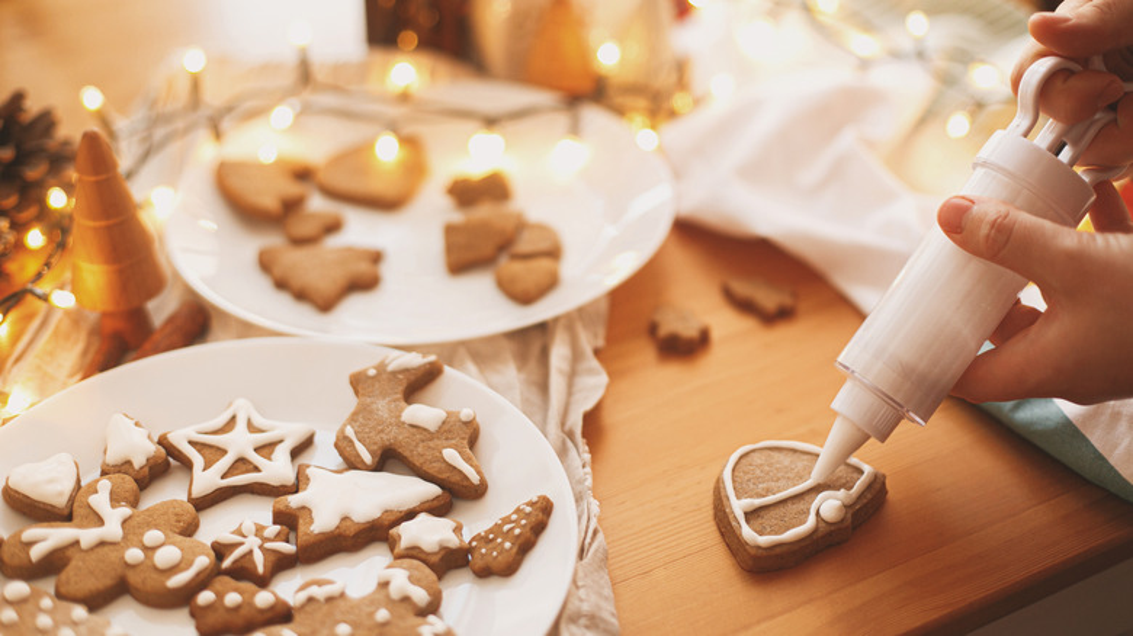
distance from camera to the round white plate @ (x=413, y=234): 66.8 centimetres
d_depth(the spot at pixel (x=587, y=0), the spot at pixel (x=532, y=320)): 17.3 centimetres
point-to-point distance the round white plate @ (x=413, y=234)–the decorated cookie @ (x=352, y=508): 22.3 centimetres
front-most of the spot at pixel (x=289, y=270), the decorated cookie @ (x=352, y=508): The decorated cookie @ (x=352, y=508)
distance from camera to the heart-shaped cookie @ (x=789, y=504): 50.7 centimetres
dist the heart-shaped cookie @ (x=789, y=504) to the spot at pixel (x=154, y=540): 25.3 centimetres
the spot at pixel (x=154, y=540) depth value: 46.3 centimetres
